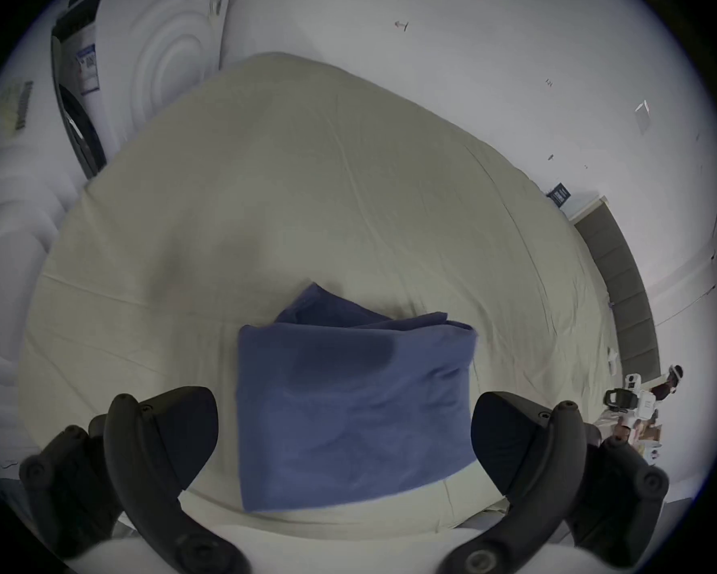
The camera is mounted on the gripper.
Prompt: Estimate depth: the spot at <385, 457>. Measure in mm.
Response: 164mm

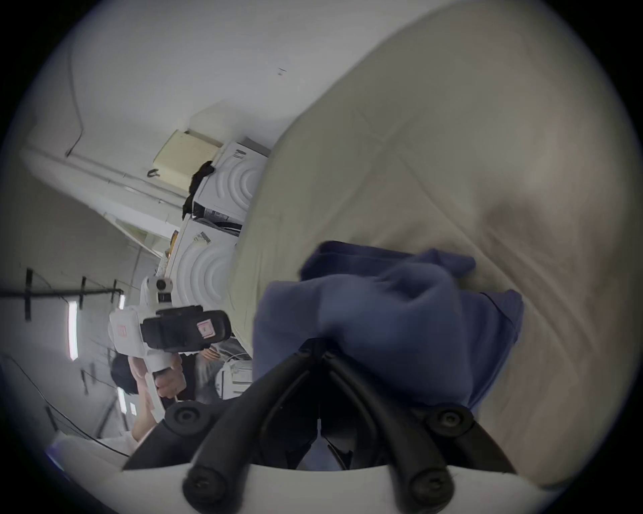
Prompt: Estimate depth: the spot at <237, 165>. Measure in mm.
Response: 1103mm

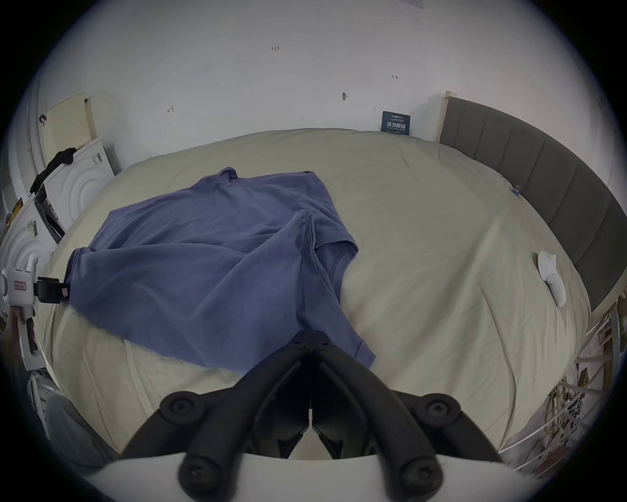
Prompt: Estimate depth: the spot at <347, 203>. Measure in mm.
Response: 302mm

